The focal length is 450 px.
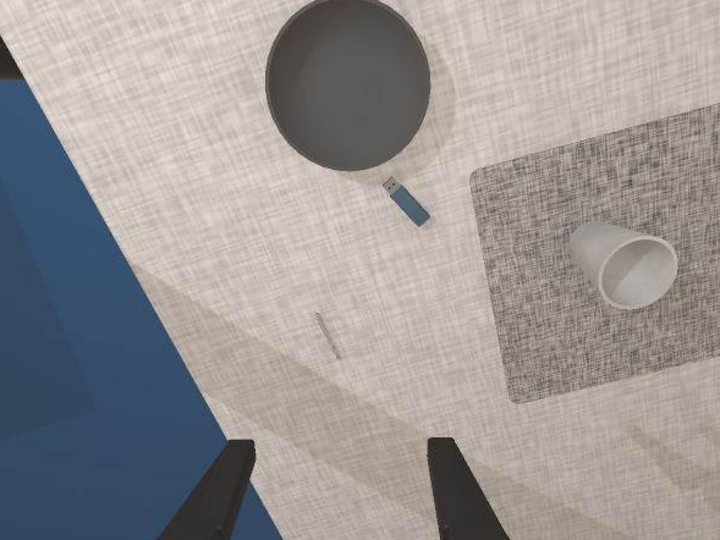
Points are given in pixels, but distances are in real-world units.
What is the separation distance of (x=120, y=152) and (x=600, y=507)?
0.681 metres

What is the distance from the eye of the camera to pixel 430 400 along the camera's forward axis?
0.508m

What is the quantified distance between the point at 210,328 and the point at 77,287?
1.067 m

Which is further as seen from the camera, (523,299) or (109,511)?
(109,511)

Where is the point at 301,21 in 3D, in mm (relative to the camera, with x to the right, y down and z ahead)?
(-45, -189, 343)

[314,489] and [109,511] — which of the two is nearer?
[314,489]

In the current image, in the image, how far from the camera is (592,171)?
1.353 ft

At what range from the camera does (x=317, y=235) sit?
0.432 metres

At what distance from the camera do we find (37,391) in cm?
144.2

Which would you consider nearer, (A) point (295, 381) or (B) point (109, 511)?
(A) point (295, 381)

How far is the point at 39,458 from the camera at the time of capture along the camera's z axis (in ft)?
5.062

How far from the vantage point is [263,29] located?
1.198ft

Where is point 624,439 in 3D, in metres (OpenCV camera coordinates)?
(0.313, 0.201, 0.536)

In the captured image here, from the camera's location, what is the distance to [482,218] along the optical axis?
1.401 feet

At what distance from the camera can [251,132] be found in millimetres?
395

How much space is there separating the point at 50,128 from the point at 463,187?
46.02 inches

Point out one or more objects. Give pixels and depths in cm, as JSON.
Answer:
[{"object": "cup", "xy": [627, 268], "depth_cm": 41.4}, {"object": "plug", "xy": [406, 202], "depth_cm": 41.2}, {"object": "bowl", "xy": [347, 82], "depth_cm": 37.8}]

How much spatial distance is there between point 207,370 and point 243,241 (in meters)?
0.154
